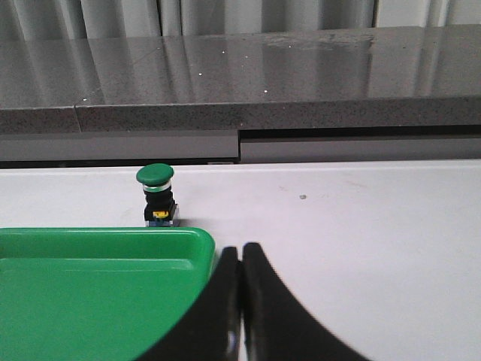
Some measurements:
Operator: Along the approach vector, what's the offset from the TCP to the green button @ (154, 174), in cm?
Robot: about 25.3 centimeters
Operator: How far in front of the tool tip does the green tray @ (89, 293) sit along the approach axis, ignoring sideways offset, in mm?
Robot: about 181 millimeters
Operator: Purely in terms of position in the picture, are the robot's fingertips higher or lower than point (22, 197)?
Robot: lower
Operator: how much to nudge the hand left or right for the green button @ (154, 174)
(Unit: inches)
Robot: left by 3.5 inches
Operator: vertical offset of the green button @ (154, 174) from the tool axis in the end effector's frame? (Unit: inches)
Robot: down by 2.5 inches
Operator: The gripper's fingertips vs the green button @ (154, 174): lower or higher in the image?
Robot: lower
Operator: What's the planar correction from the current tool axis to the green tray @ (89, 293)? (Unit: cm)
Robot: left by 14.0 centimeters and down by 15.3 centimeters
